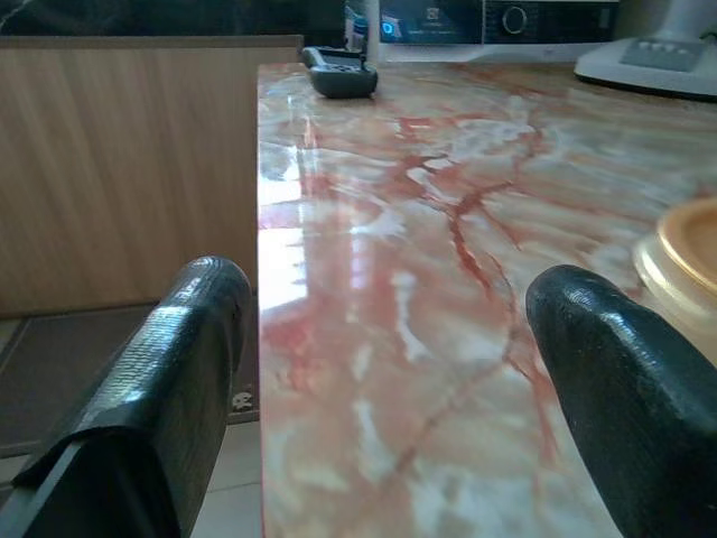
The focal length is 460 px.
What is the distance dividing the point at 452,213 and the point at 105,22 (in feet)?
2.787

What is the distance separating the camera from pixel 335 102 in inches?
21.78

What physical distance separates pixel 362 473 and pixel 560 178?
314 millimetres

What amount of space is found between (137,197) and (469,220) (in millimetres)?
915

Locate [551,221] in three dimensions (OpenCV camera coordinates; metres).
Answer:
(0.135, -0.032, 0.324)

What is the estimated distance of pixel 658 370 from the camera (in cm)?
6.3

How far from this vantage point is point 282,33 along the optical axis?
0.888 m

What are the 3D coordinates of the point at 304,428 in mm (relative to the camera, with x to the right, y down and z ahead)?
(-23, 64, 182)

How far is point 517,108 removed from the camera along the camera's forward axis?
56.0 cm

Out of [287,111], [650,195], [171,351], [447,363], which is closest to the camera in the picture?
[171,351]

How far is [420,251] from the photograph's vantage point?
29.0cm

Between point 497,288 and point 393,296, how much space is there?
0.199 ft

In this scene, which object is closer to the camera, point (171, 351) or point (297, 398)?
point (171, 351)

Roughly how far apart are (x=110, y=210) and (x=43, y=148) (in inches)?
6.78

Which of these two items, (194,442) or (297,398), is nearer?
(194,442)

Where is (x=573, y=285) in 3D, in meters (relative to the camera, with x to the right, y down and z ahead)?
(0.042, 0.004, 0.090)

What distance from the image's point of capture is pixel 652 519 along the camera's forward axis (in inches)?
2.50

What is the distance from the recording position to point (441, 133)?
470 millimetres

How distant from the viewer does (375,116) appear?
20.25 inches

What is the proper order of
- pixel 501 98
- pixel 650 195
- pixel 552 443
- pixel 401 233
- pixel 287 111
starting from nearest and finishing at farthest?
pixel 552 443, pixel 401 233, pixel 650 195, pixel 287 111, pixel 501 98

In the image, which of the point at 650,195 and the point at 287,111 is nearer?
the point at 650,195

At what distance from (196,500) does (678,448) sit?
7.0cm

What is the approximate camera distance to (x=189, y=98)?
922 millimetres
